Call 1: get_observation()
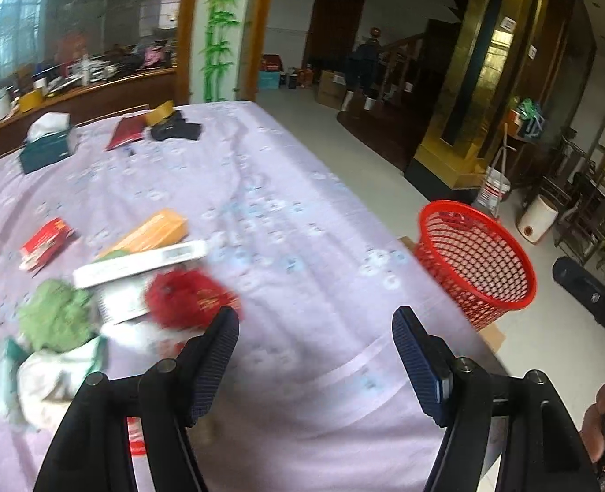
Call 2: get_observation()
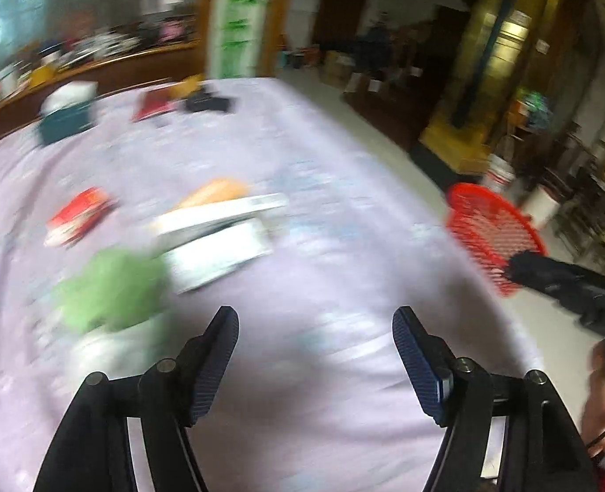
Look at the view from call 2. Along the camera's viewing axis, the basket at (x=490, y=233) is 0.428 m out.
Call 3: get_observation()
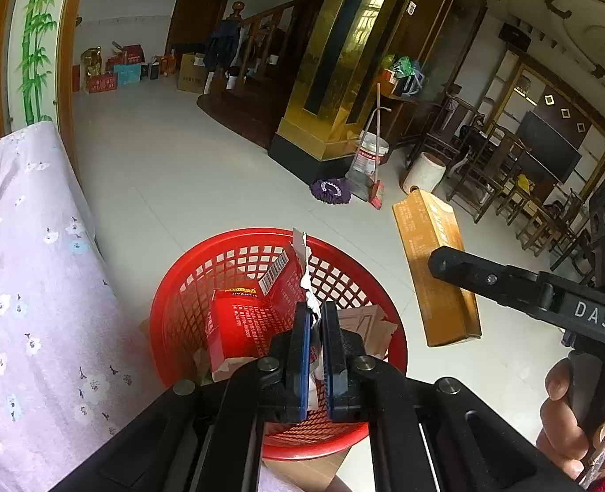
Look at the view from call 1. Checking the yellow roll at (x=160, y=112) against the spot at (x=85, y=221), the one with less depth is the spot at (x=85, y=221).
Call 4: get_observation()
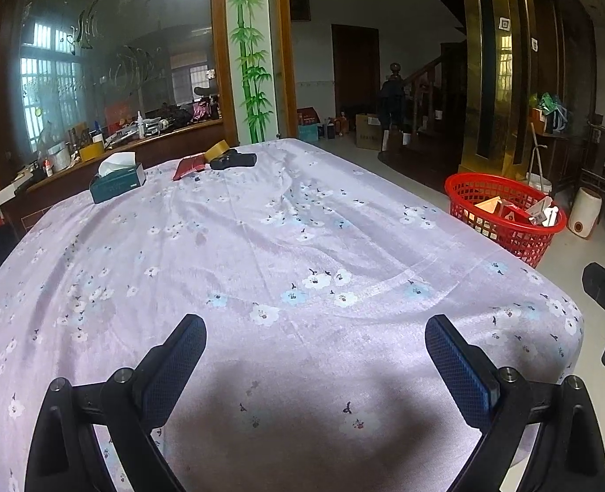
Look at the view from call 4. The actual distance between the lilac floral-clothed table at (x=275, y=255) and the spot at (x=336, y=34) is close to 5.022 m.
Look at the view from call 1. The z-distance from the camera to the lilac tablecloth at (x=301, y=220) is 0.339 m.
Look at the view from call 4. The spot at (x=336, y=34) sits 3.643 m from the camera.
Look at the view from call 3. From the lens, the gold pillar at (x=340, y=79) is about 1.437 m away.
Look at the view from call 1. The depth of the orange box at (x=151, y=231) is 0.258 m.
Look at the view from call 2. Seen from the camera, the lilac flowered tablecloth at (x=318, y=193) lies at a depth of 0.343 m.
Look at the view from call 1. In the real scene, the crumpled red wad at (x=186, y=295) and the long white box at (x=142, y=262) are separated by 0.042 m, point to point.
